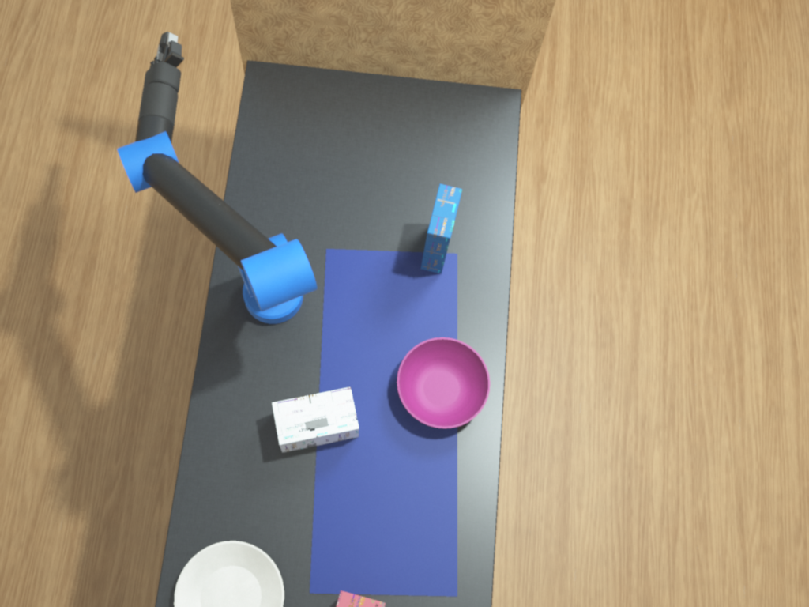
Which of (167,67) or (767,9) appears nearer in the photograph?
(167,67)

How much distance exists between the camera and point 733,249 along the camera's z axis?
2.42 meters

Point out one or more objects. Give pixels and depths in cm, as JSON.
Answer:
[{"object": "bowl", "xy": [443, 382], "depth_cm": 159.1}]

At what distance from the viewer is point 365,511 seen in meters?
1.52

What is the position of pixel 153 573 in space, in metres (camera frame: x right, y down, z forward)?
(-0.551, 0.593, 2.092)

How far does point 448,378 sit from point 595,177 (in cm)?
106.7

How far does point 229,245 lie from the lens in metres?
1.34

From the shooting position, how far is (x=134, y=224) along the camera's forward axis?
92.75 inches

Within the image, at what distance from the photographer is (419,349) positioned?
1.57m

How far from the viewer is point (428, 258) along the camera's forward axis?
5.262ft

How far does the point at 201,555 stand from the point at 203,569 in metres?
0.02

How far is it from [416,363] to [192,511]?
1.415 feet

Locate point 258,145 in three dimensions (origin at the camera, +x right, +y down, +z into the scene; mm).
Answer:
(-264, -287, 1723)

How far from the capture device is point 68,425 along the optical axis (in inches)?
86.11

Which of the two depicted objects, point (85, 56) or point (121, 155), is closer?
point (121, 155)

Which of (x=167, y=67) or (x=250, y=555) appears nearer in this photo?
(x=250, y=555)

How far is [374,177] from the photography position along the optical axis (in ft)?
5.62

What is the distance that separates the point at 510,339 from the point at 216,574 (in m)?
1.05
